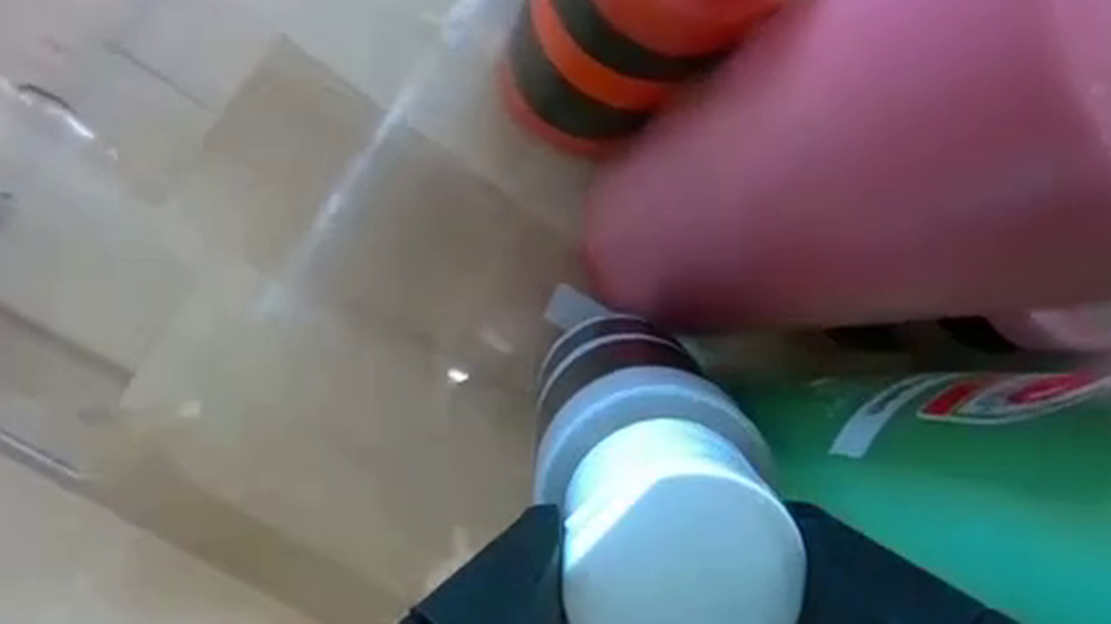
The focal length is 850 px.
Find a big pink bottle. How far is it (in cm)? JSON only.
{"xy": [1039, 123], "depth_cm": 6.7}
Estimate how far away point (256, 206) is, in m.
0.174
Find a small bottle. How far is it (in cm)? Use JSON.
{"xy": [641, 11], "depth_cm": 12.0}
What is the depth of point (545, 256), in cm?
19.0
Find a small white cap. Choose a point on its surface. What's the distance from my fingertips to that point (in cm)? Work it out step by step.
Where the fingertips would meet: at (692, 546), depth ≈ 10.9 cm
Small white cap: at (685, 544), depth ≈ 9.0 cm
Forward = object depth - fingertip depth = 9.0 - 10.9 = -1.9 cm
Right of the fingertips ≈ -0.3 cm
Down from the fingertips ≈ -0.3 cm
Straight-line distance = √(forward² + right² + down²) = √((-1.9)² + (-0.3)² + (-0.3)²) = 1.9 cm
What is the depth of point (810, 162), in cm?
9.7
